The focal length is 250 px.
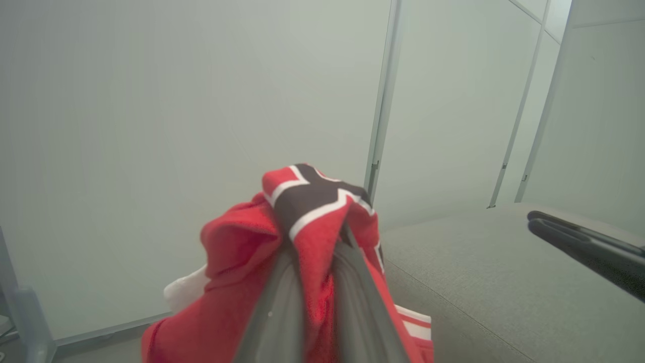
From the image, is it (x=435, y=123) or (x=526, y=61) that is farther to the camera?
(x=526, y=61)

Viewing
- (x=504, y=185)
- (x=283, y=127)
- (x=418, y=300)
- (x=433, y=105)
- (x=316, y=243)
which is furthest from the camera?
(x=504, y=185)

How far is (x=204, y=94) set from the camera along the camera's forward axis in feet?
1.87

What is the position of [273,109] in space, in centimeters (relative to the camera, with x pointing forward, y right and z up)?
(66.9, -13.4, 22.6)

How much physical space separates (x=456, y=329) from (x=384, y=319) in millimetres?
481

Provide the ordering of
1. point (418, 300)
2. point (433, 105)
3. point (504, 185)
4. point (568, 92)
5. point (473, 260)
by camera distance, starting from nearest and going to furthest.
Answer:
point (418, 300)
point (473, 260)
point (433, 105)
point (568, 92)
point (504, 185)

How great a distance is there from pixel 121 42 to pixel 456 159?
1266 mm

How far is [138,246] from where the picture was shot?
0.59 metres

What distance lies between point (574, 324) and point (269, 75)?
80.0 centimetres

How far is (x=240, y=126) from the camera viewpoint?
0.63 metres

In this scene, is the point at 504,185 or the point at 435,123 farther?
the point at 504,185

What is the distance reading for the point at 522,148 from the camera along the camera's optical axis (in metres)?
1.37

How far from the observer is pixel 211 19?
531mm

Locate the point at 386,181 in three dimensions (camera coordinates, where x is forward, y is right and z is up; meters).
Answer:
(1.002, 0.257, 0.044)

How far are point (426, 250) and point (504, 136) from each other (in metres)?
1.13

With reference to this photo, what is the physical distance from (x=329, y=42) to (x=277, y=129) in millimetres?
292

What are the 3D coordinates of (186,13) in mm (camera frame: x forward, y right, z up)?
(505, -290, 381)

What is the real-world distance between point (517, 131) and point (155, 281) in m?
1.78

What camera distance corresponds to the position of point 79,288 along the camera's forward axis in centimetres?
54.2

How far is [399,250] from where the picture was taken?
0.60m

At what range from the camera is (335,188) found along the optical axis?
0.276 feet

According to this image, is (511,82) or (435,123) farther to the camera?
(511,82)

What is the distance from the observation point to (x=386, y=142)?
0.94 meters
